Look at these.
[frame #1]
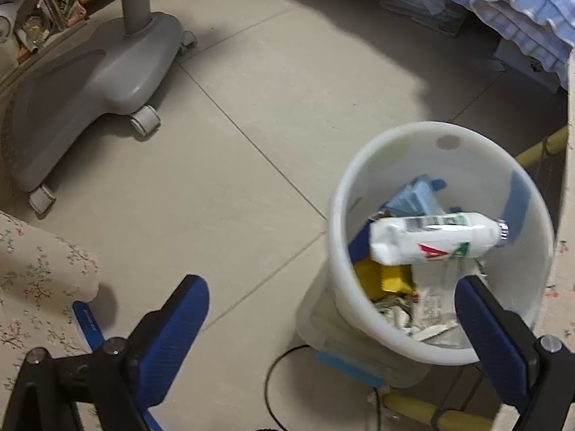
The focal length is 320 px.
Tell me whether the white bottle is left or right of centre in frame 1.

Right.

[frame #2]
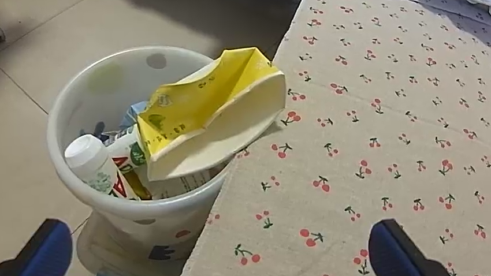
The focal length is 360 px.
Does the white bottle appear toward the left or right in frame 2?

Left.

